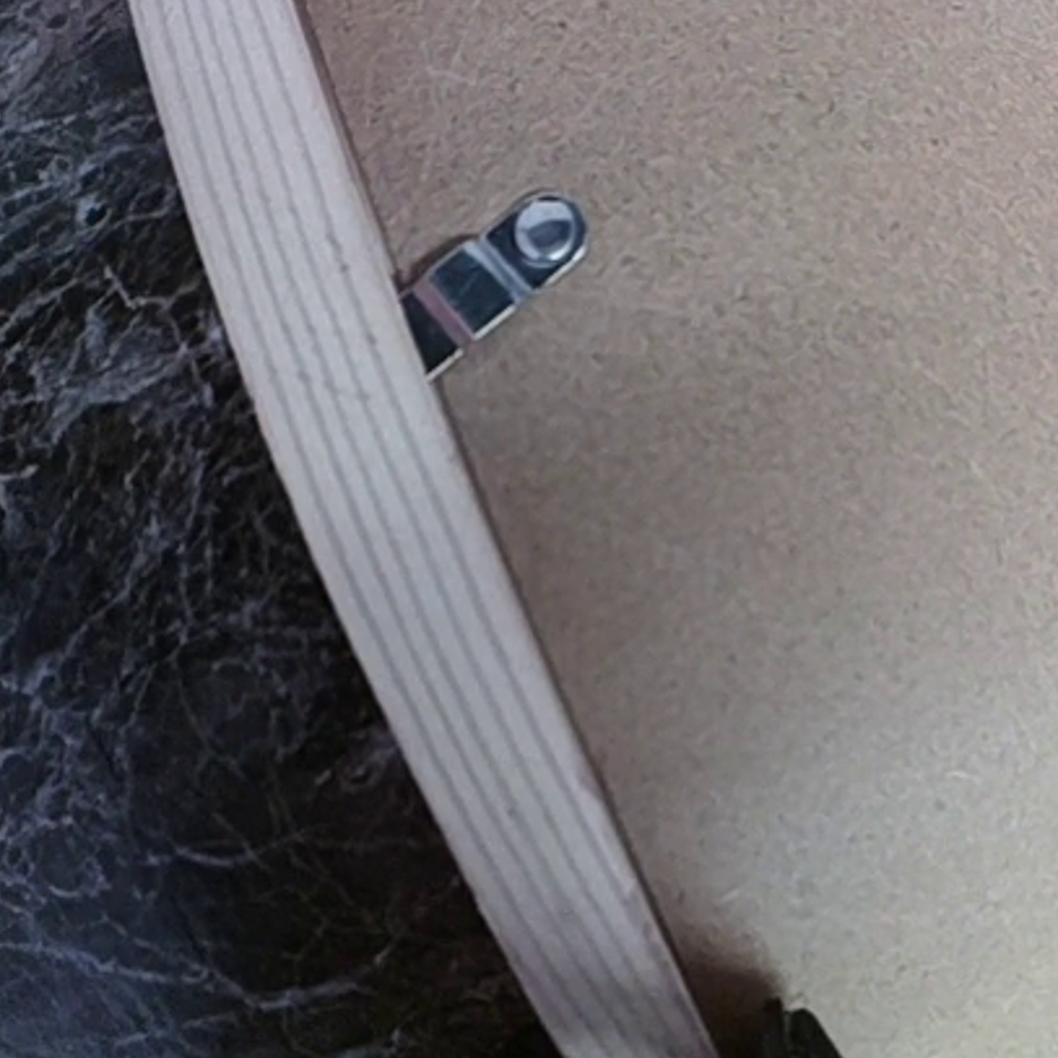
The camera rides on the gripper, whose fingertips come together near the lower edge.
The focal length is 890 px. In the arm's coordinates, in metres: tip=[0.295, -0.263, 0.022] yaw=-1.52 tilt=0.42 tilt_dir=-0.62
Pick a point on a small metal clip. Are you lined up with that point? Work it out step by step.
Small metal clip: at (474, 289)
Going straight down, the gripper lands at: (666, 1052)
Gap right in the image: about -0.017 m
Gap up in the image: about 0.084 m
Image right, in the arm's axes = (cos(yaw), sin(yaw)) = (cos(-1.52), sin(-1.52)) = (0.051, -0.999)
Image up, in the arm's axes = (-sin(yaw), cos(yaw)) = (0.999, 0.051)
Move = gap right * image right + gap up * image up = -0.017 * (0.051, -0.999) + 0.084 * (0.999, 0.051) = (0.083, 0.021) m
New position = tip + move = (0.295, -0.263) + (0.083, 0.021) = (0.378, -0.242) m
Length of the move = sqrt(0.083^2 + 0.021^2) = 0.086 m
Lined up (within 0.02 m)? 0.086 >= 0.02, so no
